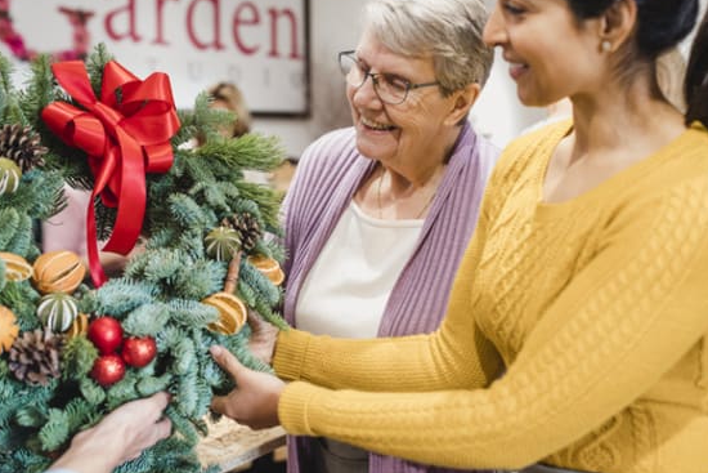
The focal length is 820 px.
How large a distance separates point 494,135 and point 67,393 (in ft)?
19.9

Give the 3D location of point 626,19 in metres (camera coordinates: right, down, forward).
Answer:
(0.34, -0.27, 1.00)

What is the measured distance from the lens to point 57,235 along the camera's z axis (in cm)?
260

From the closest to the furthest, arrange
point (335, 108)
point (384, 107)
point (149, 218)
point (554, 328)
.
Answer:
point (554, 328)
point (149, 218)
point (384, 107)
point (335, 108)

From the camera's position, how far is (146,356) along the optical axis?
1.04m

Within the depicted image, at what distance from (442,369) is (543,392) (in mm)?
367

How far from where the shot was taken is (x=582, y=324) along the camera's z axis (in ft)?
3.22

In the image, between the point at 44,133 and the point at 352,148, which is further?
the point at 352,148

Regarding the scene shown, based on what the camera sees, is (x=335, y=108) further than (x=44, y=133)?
Yes

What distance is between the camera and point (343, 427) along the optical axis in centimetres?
117

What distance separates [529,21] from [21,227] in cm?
69

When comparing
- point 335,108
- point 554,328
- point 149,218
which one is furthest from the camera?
point 335,108

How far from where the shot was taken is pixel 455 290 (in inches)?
52.6

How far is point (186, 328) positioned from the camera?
111cm

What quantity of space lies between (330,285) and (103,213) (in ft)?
1.62

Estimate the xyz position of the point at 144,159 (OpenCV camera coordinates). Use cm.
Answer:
(-30, -11, 120)

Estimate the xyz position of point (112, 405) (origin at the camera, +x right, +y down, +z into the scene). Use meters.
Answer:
(-0.30, 0.21, 1.04)

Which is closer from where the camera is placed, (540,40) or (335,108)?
(540,40)

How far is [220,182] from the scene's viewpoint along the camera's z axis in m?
1.23

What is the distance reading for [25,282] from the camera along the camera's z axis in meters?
1.03

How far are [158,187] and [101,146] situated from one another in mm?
111

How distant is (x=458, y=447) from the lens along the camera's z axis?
1.07 m

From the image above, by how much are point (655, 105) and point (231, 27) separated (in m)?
4.32
